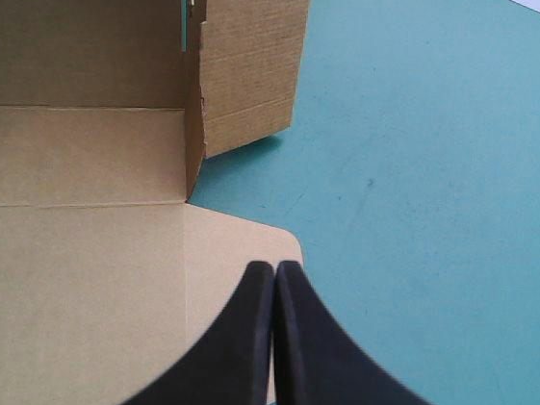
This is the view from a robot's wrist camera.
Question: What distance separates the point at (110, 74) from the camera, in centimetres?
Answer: 40.3 cm

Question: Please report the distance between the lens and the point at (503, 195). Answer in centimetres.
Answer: 47.4 cm

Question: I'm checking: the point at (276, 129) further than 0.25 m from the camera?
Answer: yep

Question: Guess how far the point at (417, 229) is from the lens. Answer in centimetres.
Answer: 44.1 cm

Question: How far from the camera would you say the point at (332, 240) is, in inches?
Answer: 16.6 in

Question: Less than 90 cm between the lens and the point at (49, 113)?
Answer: yep

